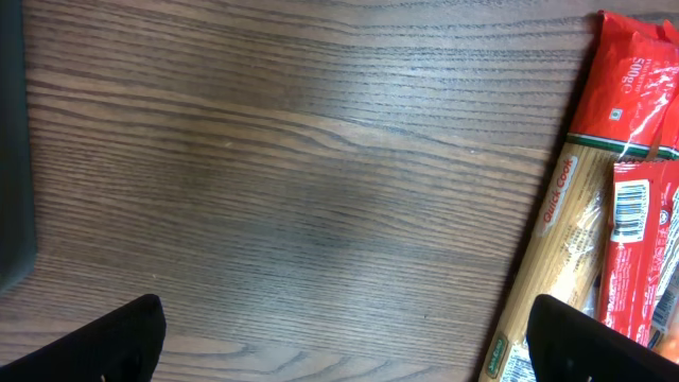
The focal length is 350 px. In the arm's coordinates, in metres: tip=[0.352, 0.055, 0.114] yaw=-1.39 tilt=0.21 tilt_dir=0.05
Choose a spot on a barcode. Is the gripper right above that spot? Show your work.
Barcode: at (630, 208)
Going straight down, the gripper lands at: (334, 198)
Gap right in the picture ≈ 0.152 m
Gap up in the picture ≈ 0.007 m (as if seen from straight overhead; perspective puts the point's pixel below the landing spot)
Picture right, in the arm's axes = (cos(yaw), sin(yaw)) = (cos(-1.39), sin(-1.39)) = (0.180, -0.984)
Picture up, in the arm's axes = (-sin(yaw), cos(yaw)) = (0.984, 0.180)
Move = gap right × picture right + gap up × picture up = 0.152 × (0.180, -0.984) + 0.007 × (0.984, 0.180) = (0.034, -0.148) m
Goal = tip + move = (0.352, 0.055) + (0.034, -0.148) = (0.386, -0.093) m
Length of the move = √(0.034² + (-0.148)²) = 0.152 m
Lined up (within 0.02 m)? 0.152 ≥ 0.02, so no
